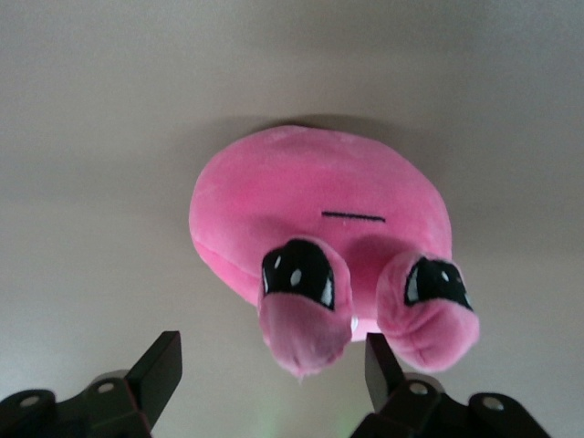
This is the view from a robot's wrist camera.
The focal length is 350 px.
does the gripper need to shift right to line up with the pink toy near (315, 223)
yes
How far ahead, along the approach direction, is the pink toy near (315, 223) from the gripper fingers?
About 30 mm.
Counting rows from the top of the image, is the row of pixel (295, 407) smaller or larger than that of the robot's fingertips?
Larger.
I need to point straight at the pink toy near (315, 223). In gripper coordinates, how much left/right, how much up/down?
Right: 21 mm / up: 60 mm.
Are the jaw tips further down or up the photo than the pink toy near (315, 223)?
Down.
